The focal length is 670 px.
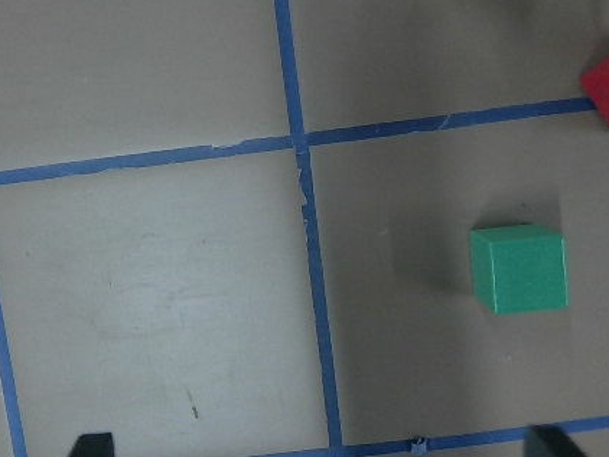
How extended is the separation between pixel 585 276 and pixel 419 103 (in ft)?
0.58

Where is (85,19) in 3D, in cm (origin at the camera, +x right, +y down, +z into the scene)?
(-15.5, -14.9, 46.1)

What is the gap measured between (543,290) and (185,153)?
262 millimetres

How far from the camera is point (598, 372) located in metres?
0.52

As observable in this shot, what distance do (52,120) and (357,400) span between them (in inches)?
12.10

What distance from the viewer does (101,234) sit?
1.599 ft

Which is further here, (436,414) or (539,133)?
(436,414)

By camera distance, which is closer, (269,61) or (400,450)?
(269,61)

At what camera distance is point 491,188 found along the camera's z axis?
49.0cm

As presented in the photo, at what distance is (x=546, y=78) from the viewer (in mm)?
478

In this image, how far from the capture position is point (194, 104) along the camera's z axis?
18.64 inches

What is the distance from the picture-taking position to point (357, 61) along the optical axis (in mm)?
472

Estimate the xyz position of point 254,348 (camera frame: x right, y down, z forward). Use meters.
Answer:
(-0.038, 0.090, 0.505)

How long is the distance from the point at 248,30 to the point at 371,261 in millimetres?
189

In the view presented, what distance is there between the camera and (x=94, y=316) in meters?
0.50

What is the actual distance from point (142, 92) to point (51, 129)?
0.07m

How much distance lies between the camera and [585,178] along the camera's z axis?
1.609 ft

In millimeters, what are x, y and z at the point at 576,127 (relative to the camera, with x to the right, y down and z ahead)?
(193, -72, 484)

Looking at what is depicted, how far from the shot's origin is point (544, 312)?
50.6 cm

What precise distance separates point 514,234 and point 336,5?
0.20 metres
